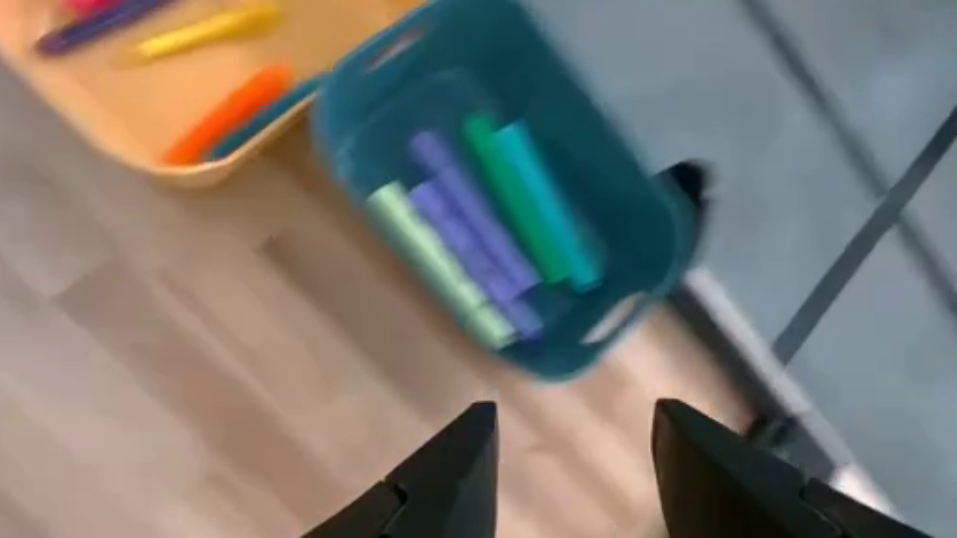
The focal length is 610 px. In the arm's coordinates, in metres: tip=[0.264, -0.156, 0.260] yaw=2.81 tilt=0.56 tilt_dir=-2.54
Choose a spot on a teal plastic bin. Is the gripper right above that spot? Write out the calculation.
Teal plastic bin: pixel (636, 224)
Going straight down, the gripper lands at: (378, 386)
Error right in the picture ≈ 0.156 m
Error up in the picture ≈ 0.103 m
Picture right, in the arm's axes = (cos(yaw), sin(yaw)) = (cos(2.81), sin(2.81)) = (-0.946, 0.326)
Picture up, in the arm's axes = (-sin(yaw), cos(yaw)) = (-0.326, -0.946)
Move = error right × picture right + error up × picture up = 0.156 × (-0.946, 0.326) + 0.103 × (-0.326, -0.946) = (-0.181, -0.047) m
Target = tip + move = (0.264, -0.156) + (-0.181, -0.047) = (0.083, -0.203) m
Length of the move = √((-0.181)² + (-0.047)²) = 0.187 m
Lined up (within 0.02 m)? 0.187 ≥ 0.02, so no
